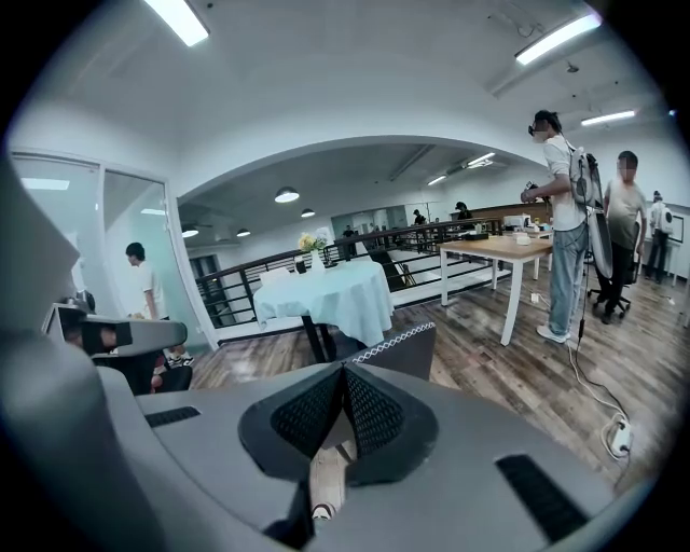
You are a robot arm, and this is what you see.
the point at (x=472, y=156) depth value: 3.7 metres
the point at (x=421, y=196) distance from lens: 5.7 metres
measured depth of the point at (x=194, y=317): 1.6 metres
the point at (x=330, y=350) distance from viewpoint: 1.5 metres
nearest to cam (the point at (x=319, y=312)|the point at (x=473, y=328)): The point at (x=319, y=312)
